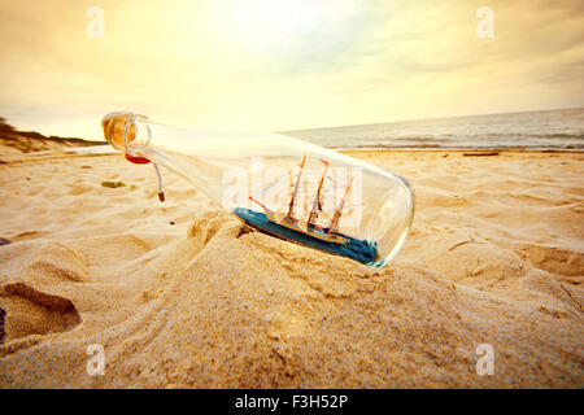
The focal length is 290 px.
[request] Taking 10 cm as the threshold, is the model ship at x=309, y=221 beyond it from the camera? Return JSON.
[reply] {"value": true}
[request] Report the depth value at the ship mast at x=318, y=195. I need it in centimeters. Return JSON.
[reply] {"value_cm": 17.7}
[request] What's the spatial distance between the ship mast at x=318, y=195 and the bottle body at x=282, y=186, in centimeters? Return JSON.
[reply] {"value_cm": 2.4}
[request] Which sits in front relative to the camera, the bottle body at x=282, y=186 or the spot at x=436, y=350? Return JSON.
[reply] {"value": "spot at x=436, y=350"}
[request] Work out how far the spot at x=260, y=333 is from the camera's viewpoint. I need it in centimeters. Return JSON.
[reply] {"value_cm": 12.0}
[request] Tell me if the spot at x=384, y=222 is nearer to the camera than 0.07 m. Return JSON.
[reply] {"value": false}
